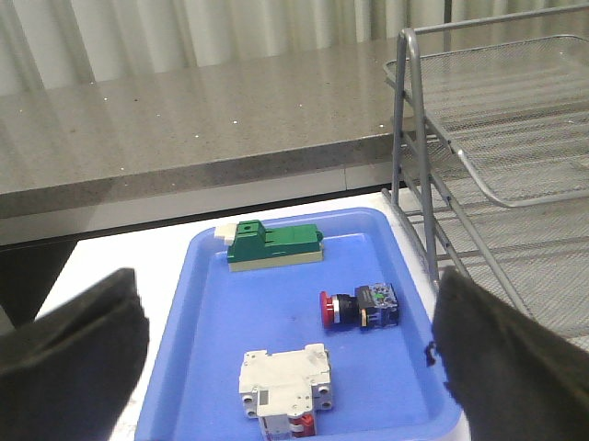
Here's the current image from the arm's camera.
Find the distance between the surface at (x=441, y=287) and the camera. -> about 10.6 centimeters
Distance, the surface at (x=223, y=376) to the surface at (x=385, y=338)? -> about 16.1 centimeters
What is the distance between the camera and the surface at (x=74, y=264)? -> about 63.6 centimeters
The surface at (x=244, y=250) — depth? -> about 55.6 centimeters
